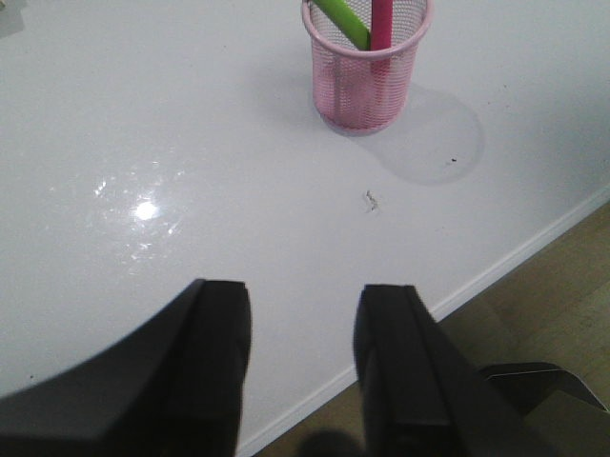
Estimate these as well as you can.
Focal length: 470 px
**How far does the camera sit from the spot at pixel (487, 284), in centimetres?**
34.4cm

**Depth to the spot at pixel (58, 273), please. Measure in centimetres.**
36.3cm

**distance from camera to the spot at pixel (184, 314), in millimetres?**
95mm

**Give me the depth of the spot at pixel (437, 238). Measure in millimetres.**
357mm

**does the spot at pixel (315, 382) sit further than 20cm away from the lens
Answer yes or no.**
Yes

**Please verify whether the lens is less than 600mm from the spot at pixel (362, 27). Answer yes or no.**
Yes

